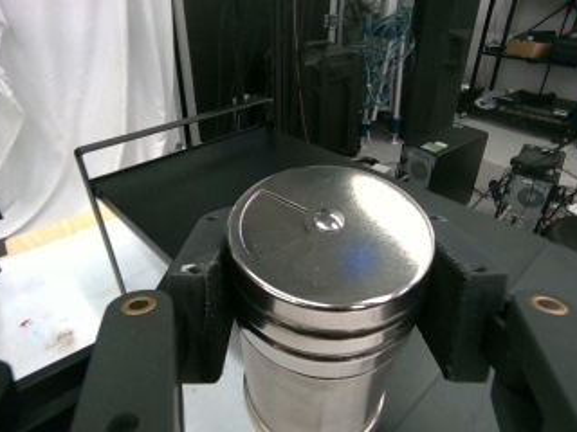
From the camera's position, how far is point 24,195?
1567mm

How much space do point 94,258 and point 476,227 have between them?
430 millimetres

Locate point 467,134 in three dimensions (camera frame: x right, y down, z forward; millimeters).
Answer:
(771, -353, 1688)

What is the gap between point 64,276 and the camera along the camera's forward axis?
45.3 cm

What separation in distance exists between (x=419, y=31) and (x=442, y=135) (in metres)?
0.824

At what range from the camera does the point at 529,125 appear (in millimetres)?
2562

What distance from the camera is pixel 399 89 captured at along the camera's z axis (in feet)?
7.507

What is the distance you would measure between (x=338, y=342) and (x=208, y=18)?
81.56 inches

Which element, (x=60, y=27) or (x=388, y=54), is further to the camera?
(x=388, y=54)

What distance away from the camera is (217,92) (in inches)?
80.44

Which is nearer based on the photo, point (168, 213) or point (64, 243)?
point (168, 213)

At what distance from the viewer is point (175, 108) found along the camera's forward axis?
1883mm

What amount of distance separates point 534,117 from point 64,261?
9.310 ft

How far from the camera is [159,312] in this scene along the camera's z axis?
0.066m

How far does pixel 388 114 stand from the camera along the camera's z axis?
96.53 inches

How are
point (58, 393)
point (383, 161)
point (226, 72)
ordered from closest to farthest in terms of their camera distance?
point (58, 393) < point (226, 72) < point (383, 161)

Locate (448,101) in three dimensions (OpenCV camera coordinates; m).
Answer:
(0.940, -0.675, 2.312)
